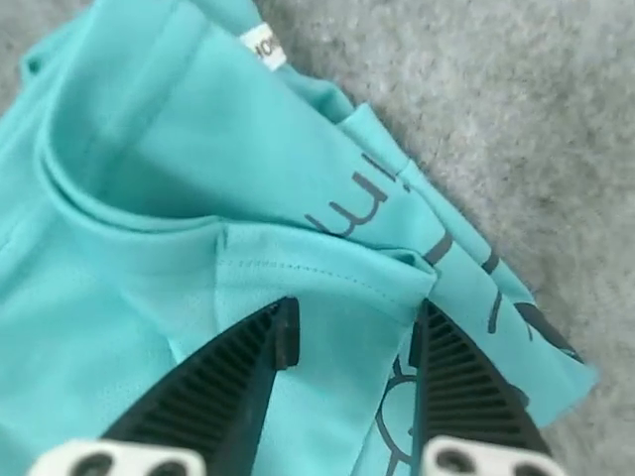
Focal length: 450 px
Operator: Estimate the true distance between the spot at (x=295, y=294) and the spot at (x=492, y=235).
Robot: 0.065 m
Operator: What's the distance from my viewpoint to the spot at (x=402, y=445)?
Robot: 0.144 m
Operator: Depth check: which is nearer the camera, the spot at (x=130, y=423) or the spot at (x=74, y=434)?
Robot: The spot at (x=130, y=423)
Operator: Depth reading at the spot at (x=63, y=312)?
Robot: 0.117 m
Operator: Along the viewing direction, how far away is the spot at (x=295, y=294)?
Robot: 0.126 m
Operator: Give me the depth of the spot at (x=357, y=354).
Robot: 0.135 m
